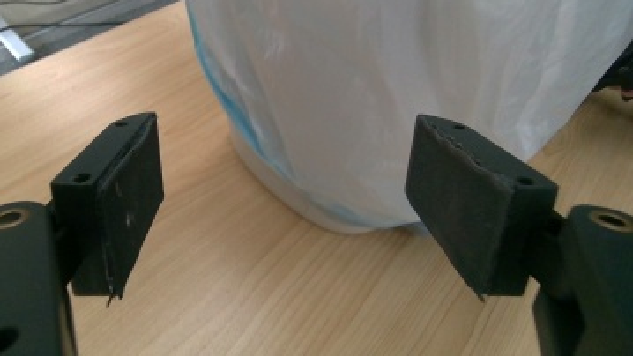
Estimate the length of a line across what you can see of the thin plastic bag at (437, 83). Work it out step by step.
Actual size ≈ 21.4 cm
Edges: (210, 83), (595, 83)
Size in the image = 595 − 210 = 385 px
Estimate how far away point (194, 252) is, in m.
0.298
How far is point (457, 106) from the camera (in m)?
0.169
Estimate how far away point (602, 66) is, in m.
0.183
